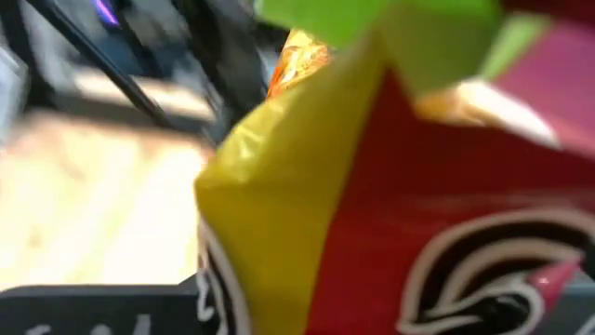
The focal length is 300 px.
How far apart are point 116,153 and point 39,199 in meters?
0.142

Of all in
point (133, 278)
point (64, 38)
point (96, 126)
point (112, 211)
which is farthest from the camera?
point (96, 126)

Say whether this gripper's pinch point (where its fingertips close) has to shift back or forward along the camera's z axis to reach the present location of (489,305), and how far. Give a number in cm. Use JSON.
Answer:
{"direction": "back", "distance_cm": 6.3}

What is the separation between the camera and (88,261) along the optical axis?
375 millimetres

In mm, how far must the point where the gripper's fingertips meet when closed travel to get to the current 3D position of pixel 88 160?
542

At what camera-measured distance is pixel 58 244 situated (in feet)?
1.255

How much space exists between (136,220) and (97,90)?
0.331m

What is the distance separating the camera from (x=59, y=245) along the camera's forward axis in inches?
15.03

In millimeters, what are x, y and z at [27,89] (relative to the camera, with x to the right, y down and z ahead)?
(-445, -132, 495)

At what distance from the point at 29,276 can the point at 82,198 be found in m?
0.131

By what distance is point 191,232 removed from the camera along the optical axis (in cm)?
44.7

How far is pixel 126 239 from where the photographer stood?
41.1 centimetres

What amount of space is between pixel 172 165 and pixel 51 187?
0.585 ft

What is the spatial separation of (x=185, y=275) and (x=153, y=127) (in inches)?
13.75

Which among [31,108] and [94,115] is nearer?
[31,108]

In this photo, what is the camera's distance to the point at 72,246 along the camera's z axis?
1.262 ft

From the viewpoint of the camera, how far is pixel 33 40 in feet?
1.512

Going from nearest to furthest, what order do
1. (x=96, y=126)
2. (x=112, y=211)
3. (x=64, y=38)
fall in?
1. (x=112, y=211)
2. (x=64, y=38)
3. (x=96, y=126)

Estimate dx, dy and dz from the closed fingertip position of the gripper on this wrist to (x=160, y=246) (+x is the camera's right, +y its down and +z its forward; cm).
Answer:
(-19.8, 8.8, 30.6)

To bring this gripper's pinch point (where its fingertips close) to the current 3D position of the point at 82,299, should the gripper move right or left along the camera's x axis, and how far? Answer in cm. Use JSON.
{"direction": "left", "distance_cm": 3.5}

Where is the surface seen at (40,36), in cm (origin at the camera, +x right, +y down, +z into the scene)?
(-39.9, -20.8, 46.7)

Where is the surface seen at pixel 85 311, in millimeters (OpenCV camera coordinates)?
(-24, 17, 35)

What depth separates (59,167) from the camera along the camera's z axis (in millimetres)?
484

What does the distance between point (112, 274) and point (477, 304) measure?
0.425m

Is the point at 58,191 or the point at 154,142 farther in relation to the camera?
the point at 154,142

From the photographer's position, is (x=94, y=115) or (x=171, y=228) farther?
(x=94, y=115)

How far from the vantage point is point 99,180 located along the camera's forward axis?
0.482m
